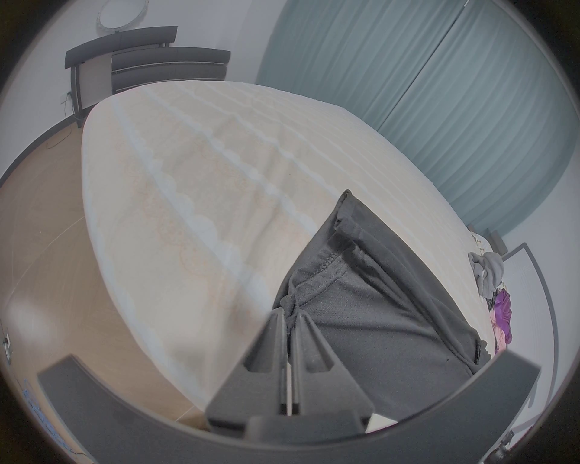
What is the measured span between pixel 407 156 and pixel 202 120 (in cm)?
162.9

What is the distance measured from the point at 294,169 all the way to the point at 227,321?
178mm

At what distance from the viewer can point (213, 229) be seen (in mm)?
108

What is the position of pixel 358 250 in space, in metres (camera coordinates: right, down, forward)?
(0.068, 0.019, 0.147)

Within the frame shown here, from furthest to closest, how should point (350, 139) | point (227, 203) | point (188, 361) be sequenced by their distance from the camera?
1. point (350, 139)
2. point (227, 203)
3. point (188, 361)

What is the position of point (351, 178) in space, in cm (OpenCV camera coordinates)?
(10.4, -8.9, 24.3)

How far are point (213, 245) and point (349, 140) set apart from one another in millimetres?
436

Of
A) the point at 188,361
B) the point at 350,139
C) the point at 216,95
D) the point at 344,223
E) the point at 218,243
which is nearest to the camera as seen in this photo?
the point at 188,361

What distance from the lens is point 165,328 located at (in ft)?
0.22

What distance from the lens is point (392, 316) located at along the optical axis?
13.0cm

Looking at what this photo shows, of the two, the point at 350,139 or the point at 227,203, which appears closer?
the point at 227,203

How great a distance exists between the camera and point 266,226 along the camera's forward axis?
5.05 inches

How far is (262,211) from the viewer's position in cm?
13.5

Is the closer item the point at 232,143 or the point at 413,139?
the point at 232,143

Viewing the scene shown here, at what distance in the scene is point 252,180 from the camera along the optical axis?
15.0 centimetres

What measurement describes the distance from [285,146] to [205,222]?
171mm

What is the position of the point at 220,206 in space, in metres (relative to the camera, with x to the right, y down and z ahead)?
(-0.056, -0.021, 0.121)

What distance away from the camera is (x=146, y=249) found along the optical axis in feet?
0.27

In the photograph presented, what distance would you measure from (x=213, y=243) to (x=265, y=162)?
4.70 inches

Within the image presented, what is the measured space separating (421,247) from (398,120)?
1.47m

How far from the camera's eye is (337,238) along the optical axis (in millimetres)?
144

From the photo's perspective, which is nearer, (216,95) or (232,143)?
(232,143)

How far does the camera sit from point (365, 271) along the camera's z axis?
143 mm
